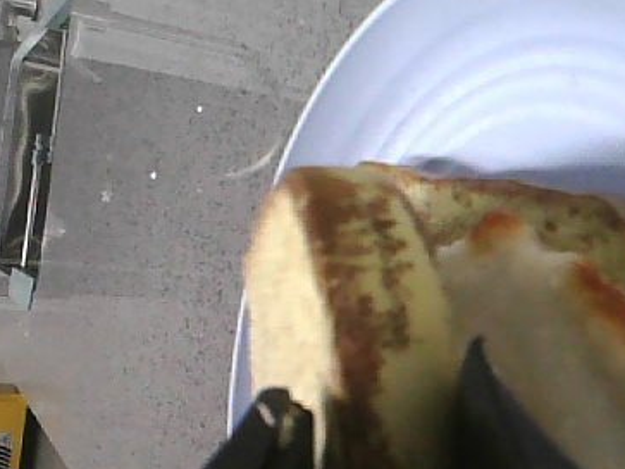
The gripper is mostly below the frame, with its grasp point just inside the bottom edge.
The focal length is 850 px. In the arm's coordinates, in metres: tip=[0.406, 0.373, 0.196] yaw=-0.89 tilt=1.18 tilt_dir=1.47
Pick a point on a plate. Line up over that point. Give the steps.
Plate: at (543, 61)
Where the gripper would land: (583, 455)
Error right in the image: about -0.027 m
Error up in the image: about 0.091 m
Image right, in the arm's axes = (cos(yaw), sin(yaw)) = (cos(-0.89), sin(-0.89)) = (0.629, -0.777)
Image up, in the arm's axes = (-sin(yaw), cos(yaw)) = (0.777, 0.629)
Move = error right * image right + error up * image up = -0.027 * (0.629, -0.777) + 0.091 * (0.777, 0.629) = (0.054, 0.078) m
Goal = tip + move = (0.406, 0.373) + (0.054, 0.078) = (0.460, 0.451) m
Length of the move = sqrt(0.054^2 + 0.078^2) = 0.095 m
Lined up already (within 0.02 m)? 0.095 >= 0.02, so no
